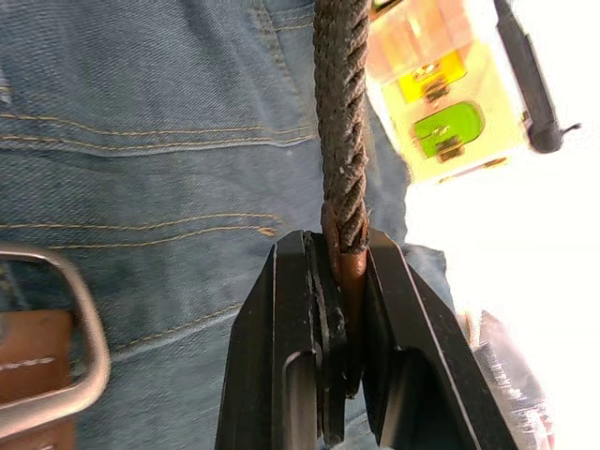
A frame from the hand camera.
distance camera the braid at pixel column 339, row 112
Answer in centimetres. Estimated at 6.7 cm.
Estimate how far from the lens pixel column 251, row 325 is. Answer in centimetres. Depth: 6.3 cm.
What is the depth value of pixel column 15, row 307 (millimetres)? Around 89 mm.
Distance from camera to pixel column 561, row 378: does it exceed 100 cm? No
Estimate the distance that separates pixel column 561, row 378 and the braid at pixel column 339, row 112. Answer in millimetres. My estimate is 584 mm.
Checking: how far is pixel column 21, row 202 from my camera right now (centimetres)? 10.2 cm, roughly.
